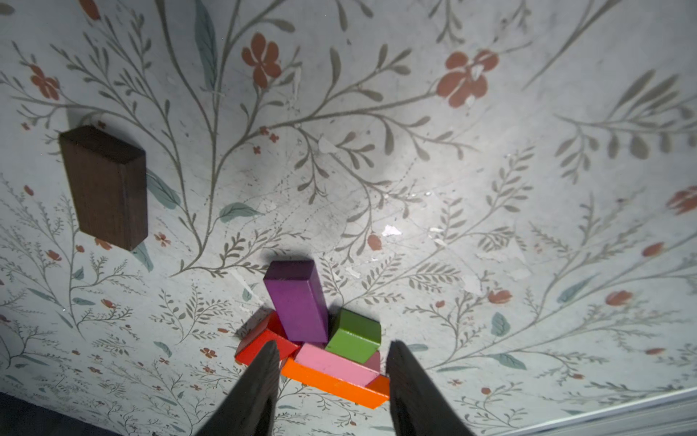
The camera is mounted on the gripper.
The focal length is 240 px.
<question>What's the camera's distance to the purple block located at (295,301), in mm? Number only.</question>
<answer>148</answer>
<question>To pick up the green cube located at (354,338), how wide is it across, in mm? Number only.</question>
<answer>33</answer>
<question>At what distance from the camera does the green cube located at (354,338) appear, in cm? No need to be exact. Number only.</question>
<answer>16</answer>
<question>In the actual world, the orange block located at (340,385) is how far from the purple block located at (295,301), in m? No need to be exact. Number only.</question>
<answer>0.10</answer>
